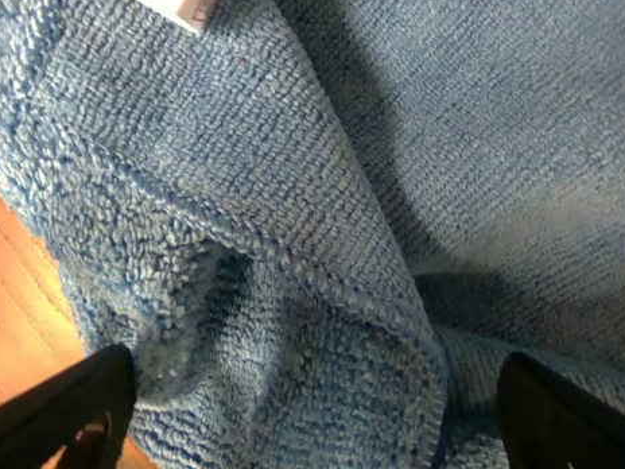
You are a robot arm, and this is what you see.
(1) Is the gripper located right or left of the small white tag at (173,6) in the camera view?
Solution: right
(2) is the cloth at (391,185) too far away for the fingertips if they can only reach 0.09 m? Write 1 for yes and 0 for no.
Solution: 0
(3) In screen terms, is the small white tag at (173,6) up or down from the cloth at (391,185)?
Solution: up
